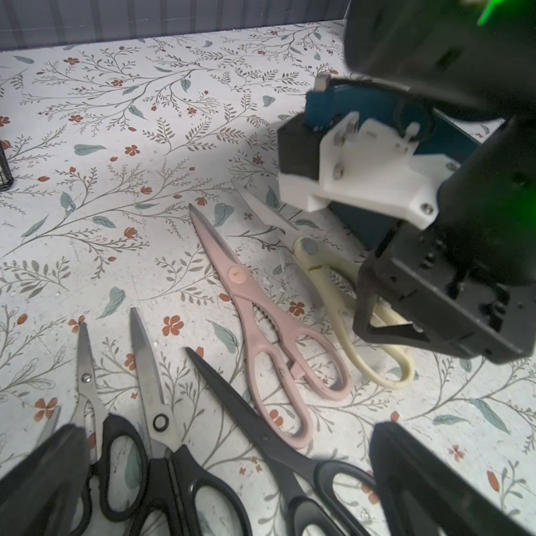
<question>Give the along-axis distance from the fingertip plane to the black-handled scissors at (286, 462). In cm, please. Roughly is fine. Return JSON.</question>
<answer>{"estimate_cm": 5}</answer>
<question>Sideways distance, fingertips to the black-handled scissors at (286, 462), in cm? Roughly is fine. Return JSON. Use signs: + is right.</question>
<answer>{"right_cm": 4}</answer>
